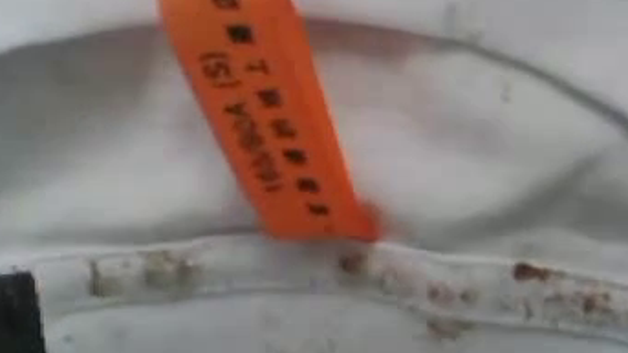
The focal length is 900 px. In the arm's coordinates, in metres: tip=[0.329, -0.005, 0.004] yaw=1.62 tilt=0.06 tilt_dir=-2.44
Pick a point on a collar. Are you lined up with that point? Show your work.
Collar: pixel (387, 326)
Spot straight below the gripper: (380, 250)
Offset right in the image ≈ 0.001 m
Offset up in the image ≈ -0.014 m
Image right, in the arm's axes = (cos(yaw), sin(yaw)) = (cos(1.62), sin(1.62)) = (-0.049, 0.999)
Image up, in the arm's axes = (-sin(yaw), cos(yaw)) = (-0.999, -0.049)
Move = offset right * image right + offset up * image up = 0.001 * (-0.049, 0.999) + (-0.014) * (-0.999, -0.049) = (0.014, 0.002) m
New position = tip + move = (0.329, -0.005) + (0.014, 0.002) = (0.343, -0.003) m
Length of the move = sqrt(0.014^2 + 0.002^2) = 0.014 m
Lined up (within 0.02 m)? 0.014 < 0.02, so yes
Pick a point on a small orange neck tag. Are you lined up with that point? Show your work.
Small orange neck tag: pixel (249, 86)
Spot straight below the gripper: (380, 250)
Offset right in the image ≈ -0.017 m
Offset up in the image ≈ 0.031 m
Image right, in the arm's axes = (cos(yaw), sin(yaw)) = (cos(1.62), sin(1.62)) = (-0.049, 0.999)
Image up, in the arm's axes = (-sin(yaw), cos(yaw)) = (-0.999, -0.049)
Move = offset right * image right + offset up * image up = -0.017 * (-0.049, 0.999) + 0.031 * (-0.999, -0.049) = (-0.030, -0.019) m
New position = tip + move = (0.329, -0.005) + (-0.030, -0.019) = (0.299, -0.024) m
Length of the move = sqrt((-0.030)^2 + (-0.019)^2) = 0.036 m
Lined up (within 0.02 m)? 0.036 >= 0.02, so no
